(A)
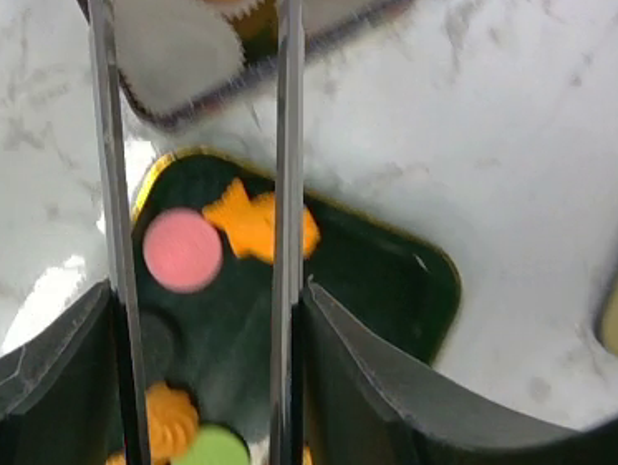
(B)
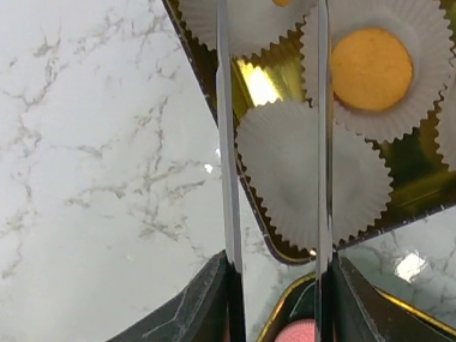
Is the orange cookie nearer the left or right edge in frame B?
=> right
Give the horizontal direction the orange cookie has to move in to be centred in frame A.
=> right
